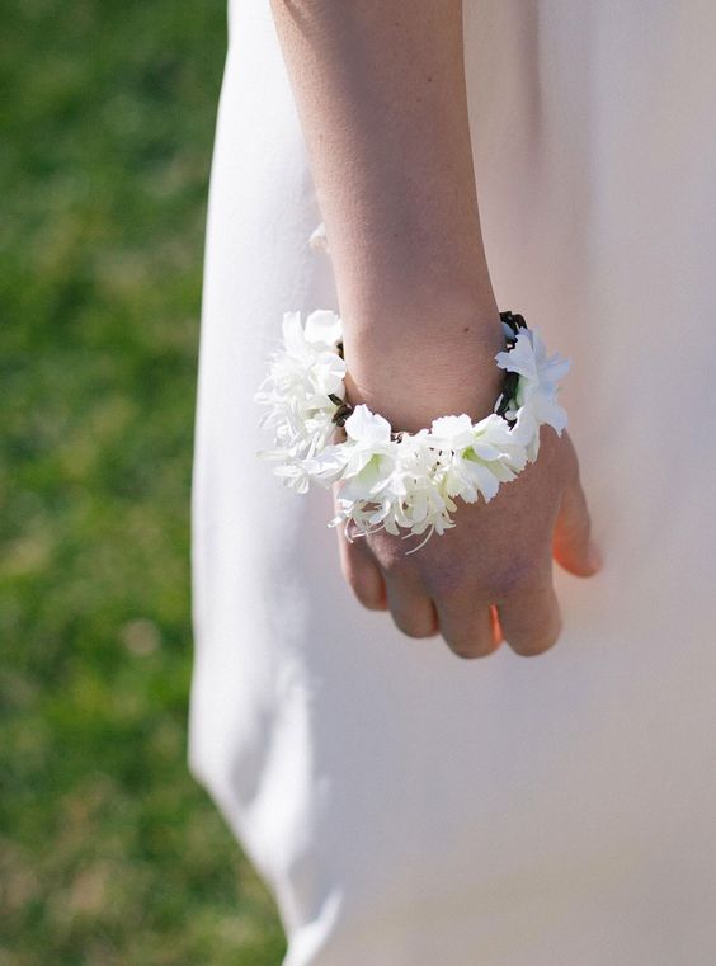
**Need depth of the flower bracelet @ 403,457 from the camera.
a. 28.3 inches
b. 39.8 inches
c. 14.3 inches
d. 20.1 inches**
a

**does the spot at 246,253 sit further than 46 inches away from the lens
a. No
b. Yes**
a

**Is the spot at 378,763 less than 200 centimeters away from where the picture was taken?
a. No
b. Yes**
b

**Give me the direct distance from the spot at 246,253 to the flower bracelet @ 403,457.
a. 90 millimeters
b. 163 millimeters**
b

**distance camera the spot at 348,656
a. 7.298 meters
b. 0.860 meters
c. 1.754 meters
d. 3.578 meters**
b

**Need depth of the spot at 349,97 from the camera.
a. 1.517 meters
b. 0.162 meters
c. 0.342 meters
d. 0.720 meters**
d

